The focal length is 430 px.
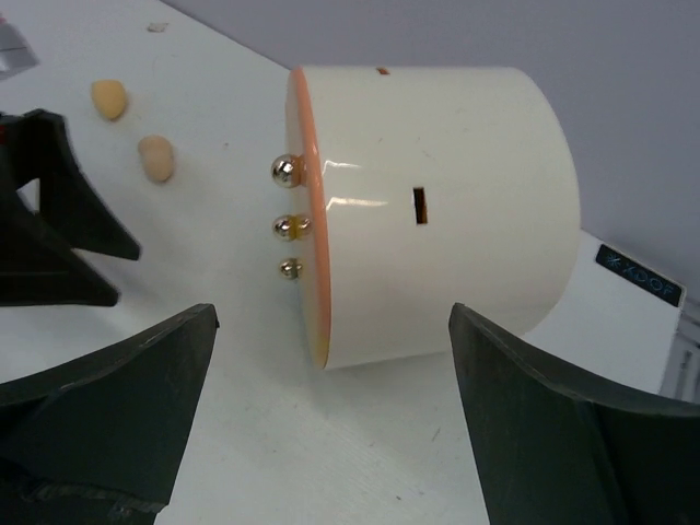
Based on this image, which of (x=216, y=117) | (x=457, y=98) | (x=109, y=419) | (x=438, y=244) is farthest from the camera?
(x=216, y=117)

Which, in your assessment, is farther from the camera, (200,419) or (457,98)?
(200,419)

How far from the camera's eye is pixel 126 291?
1.502 feet

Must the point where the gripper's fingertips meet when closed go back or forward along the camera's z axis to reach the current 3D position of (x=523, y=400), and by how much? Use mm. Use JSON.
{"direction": "back", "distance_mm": 59}

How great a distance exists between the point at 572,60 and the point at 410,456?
417mm

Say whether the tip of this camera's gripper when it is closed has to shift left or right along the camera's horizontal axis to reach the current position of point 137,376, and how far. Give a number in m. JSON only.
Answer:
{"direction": "left", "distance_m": 0.042}

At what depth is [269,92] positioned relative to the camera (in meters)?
0.614

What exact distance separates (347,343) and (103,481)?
0.658 feet

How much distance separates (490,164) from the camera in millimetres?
263

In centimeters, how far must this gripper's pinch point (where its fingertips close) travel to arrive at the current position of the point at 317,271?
9.9

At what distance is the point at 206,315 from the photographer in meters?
0.142

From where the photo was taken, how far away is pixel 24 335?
426 millimetres

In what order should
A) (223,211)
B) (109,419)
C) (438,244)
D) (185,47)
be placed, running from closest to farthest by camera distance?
(109,419)
(438,244)
(223,211)
(185,47)

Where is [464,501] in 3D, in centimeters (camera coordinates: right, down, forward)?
(10.6, 21.6, 39.5)

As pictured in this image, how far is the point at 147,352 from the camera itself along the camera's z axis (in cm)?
10.1

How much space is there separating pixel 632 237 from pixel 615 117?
16.9 centimetres

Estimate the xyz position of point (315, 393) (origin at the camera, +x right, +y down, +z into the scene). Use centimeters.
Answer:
(-3.5, 12.4, 42.7)

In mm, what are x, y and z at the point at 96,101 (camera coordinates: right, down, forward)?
(-325, -215, 543)

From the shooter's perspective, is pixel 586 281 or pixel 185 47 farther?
pixel 185 47

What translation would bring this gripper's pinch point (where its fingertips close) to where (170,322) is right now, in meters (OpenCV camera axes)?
(-0.047, -0.001, -0.024)

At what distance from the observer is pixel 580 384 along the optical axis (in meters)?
0.082

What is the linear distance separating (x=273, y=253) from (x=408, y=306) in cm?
26.4

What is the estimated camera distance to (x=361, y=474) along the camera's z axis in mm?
397

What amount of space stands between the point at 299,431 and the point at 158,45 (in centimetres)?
59.5

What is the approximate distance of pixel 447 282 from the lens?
26.4 centimetres

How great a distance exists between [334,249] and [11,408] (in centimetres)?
18.3

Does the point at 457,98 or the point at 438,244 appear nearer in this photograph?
the point at 438,244
